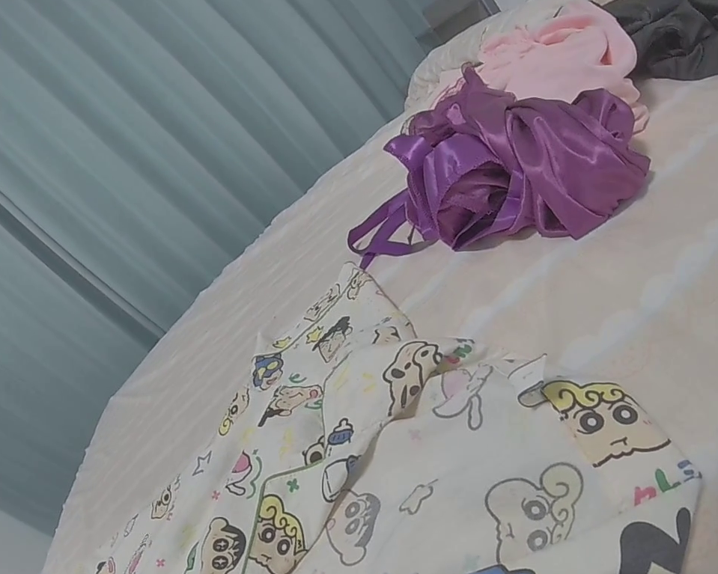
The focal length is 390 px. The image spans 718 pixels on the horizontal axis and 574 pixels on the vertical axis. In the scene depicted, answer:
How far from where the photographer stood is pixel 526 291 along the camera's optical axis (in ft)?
0.764

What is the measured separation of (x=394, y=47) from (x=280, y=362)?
5.048 feet

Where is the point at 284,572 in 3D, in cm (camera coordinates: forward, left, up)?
(17.6, 4.5, -15.1)

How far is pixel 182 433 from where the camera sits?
18.86 inches

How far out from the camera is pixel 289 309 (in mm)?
512

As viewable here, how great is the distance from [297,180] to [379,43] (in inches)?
24.60

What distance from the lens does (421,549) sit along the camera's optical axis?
135 millimetres

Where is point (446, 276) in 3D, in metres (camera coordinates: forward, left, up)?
(0.307, -0.067, 0.010)

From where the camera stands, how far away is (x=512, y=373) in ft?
0.543

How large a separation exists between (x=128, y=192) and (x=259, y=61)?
65.8 cm

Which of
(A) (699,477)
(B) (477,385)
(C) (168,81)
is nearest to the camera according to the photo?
(A) (699,477)

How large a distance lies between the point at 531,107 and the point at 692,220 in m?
0.136

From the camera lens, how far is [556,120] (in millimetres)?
244

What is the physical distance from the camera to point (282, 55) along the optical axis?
1.398 metres

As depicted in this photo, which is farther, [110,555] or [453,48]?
[453,48]

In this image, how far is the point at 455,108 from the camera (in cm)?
34.2

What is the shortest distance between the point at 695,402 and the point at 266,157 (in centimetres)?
154.8

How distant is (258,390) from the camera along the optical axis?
356 millimetres

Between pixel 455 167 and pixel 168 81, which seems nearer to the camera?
pixel 455 167

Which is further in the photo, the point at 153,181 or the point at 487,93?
the point at 153,181

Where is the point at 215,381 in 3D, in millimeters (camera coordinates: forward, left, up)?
(528, 203, -123)

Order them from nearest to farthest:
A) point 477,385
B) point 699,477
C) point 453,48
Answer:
1. point 699,477
2. point 477,385
3. point 453,48

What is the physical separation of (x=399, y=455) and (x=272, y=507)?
0.094m
